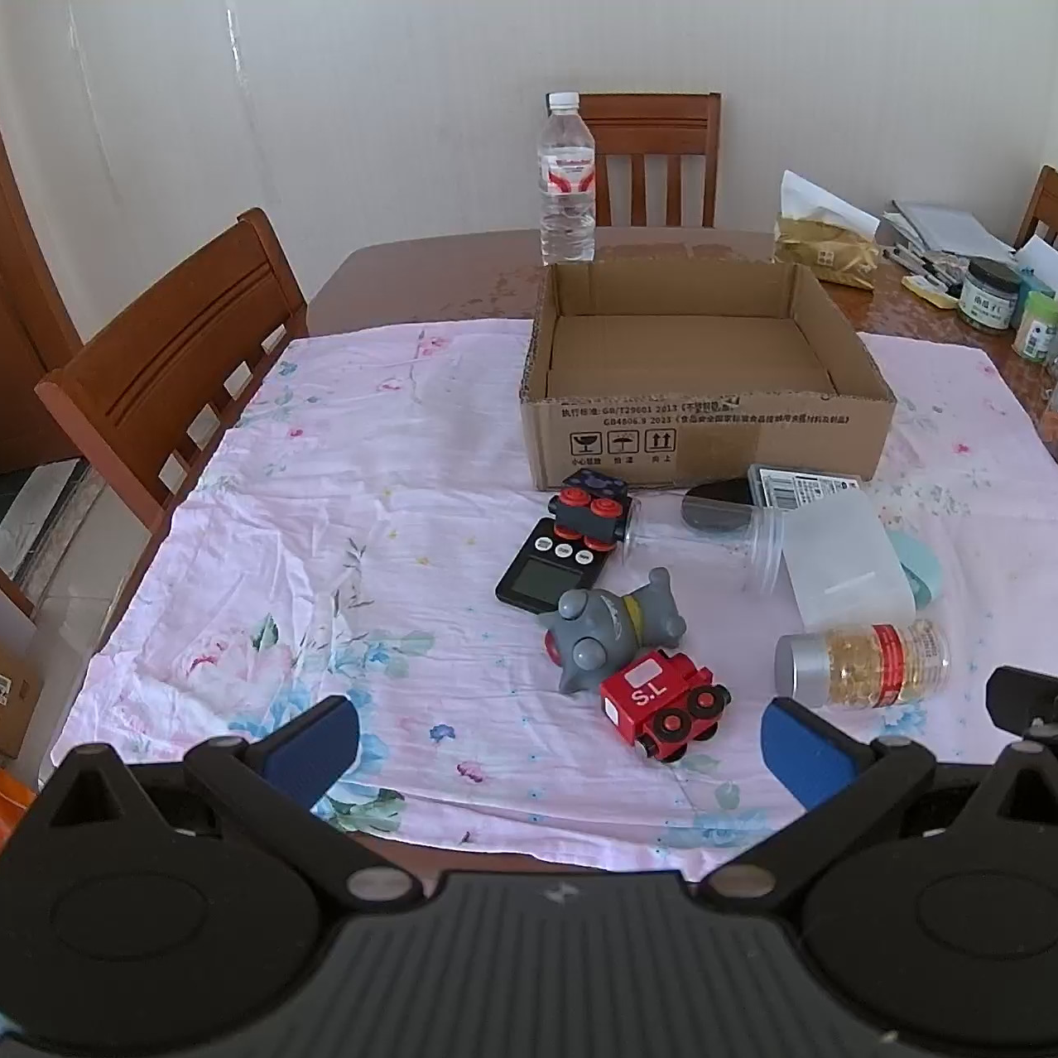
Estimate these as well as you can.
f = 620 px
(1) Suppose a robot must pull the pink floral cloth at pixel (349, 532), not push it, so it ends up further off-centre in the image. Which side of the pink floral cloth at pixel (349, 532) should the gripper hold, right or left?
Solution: left
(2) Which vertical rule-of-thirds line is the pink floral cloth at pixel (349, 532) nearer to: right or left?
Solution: left
